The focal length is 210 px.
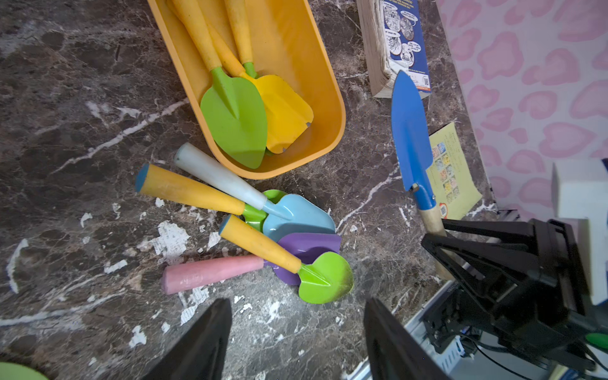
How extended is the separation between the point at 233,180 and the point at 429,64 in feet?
1.548

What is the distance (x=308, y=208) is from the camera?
25.7 centimetres

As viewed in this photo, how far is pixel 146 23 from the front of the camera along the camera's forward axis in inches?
9.33

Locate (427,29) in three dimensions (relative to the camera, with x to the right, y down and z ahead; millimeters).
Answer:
(278, -318, 453)

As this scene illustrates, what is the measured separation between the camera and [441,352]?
38.5cm

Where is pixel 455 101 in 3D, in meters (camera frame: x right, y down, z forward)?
(0.354, -0.184, 0.476)

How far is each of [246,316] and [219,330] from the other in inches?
7.80

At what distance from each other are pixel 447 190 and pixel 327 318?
0.337 metres

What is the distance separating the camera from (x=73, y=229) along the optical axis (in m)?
0.199

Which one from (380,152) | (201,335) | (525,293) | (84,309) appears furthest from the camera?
(380,152)

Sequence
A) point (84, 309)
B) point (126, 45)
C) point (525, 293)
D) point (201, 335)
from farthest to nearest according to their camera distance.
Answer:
point (126, 45)
point (84, 309)
point (525, 293)
point (201, 335)

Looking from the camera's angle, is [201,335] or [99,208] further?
[99,208]

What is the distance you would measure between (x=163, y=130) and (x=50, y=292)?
0.171 meters

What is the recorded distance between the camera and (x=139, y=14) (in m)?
0.235

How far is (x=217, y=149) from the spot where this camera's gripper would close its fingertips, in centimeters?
14.9

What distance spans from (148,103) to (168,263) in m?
0.164

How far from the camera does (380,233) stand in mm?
353

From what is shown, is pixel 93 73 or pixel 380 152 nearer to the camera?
pixel 93 73

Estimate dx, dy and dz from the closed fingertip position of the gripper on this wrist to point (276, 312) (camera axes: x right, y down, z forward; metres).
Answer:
(-0.026, 0.097, 0.176)

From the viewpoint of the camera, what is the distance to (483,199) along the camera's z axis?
1.610ft

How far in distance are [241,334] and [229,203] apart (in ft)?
0.484

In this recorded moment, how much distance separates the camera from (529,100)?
1.546 feet

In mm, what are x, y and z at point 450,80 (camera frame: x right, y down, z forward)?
(342, -227, 473)

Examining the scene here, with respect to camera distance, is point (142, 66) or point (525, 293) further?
point (142, 66)

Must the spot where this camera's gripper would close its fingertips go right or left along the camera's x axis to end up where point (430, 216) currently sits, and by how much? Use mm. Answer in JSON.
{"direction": "right", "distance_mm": 134}

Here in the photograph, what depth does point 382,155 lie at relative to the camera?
36.9 cm

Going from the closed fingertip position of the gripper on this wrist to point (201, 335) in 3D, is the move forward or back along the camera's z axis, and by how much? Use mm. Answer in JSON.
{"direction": "back", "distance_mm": 24}
